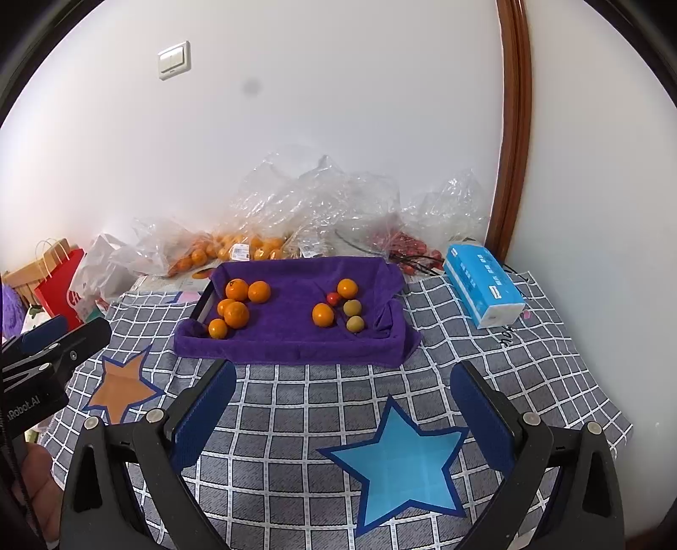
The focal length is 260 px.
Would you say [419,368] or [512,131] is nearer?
[419,368]

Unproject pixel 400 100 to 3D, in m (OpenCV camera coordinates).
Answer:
(0.124, -0.405, 0.447)

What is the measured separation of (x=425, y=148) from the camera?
515 mm

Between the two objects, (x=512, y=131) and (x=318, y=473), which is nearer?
(x=318, y=473)

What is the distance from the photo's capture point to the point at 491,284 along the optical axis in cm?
36.3

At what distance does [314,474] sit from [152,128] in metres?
0.758

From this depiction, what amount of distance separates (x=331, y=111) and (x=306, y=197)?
0.200m

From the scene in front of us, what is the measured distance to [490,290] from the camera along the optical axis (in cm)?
35.4

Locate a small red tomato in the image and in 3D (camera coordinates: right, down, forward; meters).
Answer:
(334,298), at (-0.015, 0.017, 0.418)

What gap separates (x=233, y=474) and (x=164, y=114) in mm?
715

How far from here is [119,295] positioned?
0.534 metres

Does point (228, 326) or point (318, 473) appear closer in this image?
point (318, 473)

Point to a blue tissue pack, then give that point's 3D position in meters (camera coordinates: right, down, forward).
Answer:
(482, 283), at (0.218, -0.007, 0.366)

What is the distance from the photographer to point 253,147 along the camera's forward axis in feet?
1.628

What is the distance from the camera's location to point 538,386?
0.887 ft

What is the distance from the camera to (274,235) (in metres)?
0.554

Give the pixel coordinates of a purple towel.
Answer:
[292, 343]

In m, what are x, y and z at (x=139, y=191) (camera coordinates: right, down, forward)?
(-0.557, -0.264, 0.512)

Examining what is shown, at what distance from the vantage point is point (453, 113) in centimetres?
46.0

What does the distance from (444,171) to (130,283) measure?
0.892 metres
